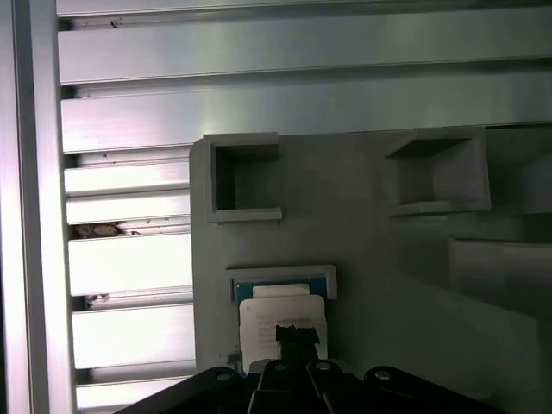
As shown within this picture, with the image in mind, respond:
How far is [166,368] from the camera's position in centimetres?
18.8

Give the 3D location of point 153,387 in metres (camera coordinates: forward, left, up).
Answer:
(0.186, 0.068, -0.097)

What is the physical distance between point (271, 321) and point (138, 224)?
0.09m

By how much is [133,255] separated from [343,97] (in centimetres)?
14.9

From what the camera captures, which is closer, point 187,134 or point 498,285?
point 498,285

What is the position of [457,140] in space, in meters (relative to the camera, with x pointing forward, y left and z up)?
(0.157, -0.084, 0.033)

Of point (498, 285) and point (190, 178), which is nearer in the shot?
point (498, 285)

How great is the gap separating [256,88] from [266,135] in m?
0.06

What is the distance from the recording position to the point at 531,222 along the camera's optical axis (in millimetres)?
192

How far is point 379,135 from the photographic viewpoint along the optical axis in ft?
0.62

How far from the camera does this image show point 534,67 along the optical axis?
0.667 ft

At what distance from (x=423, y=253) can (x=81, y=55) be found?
8.78 inches

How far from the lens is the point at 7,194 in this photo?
18.7cm

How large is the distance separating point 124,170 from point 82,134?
3.1 centimetres

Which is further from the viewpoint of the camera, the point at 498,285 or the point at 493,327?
the point at 493,327

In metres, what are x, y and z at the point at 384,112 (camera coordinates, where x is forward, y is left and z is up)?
(0.196, -0.062, 0.057)

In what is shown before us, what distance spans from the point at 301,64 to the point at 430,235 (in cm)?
12.2

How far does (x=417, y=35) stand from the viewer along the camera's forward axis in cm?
19.9

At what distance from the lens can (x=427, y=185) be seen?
18.9 cm

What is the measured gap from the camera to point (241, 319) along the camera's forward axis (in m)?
0.17

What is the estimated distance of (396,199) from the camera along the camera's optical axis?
189 mm
